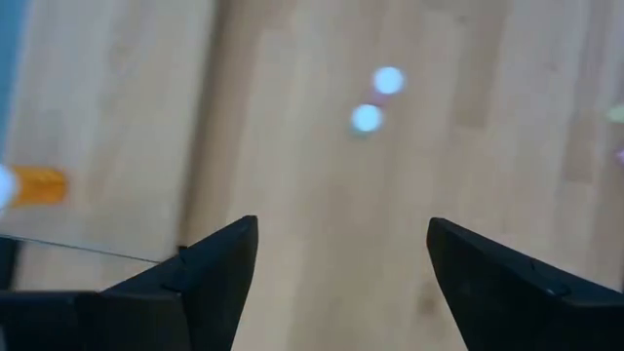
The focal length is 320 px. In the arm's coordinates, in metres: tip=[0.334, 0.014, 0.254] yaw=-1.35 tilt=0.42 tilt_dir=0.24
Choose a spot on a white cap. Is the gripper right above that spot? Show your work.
White cap: at (10, 185)
Spot straight below the gripper: (326, 210)
Gap right in the image ≈ -0.278 m
Gap up in the image ≈ 0.025 m
Image right, in the arm's axes = (cos(yaw), sin(yaw)) = (cos(-1.35), sin(-1.35)) = (0.219, -0.976)
Image up, in the arm's axes = (-sin(yaw), cos(yaw)) = (0.976, 0.219)
Move = gap right * image right + gap up * image up = -0.278 * (0.219, -0.976) + 0.025 * (0.976, 0.219) = (-0.036, 0.277) m
Target = tip + move = (0.334, 0.014) + (-0.036, 0.277) = (0.298, 0.291) m
Distance to move = sqrt((-0.036)^2 + 0.277^2) = 0.279 m
Lined up (within 0.02 m)? 0.279 >= 0.02, so no
